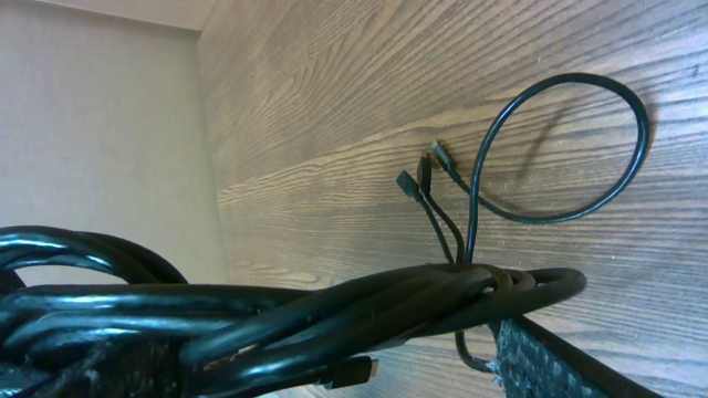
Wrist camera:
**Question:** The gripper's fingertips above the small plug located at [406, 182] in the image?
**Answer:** No

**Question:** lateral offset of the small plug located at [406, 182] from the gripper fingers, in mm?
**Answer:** Right 51 millimetres

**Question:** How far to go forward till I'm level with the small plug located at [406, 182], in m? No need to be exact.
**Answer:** Approximately 0.25 metres

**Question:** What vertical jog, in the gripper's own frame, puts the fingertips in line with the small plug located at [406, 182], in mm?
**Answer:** Down 59 millimetres

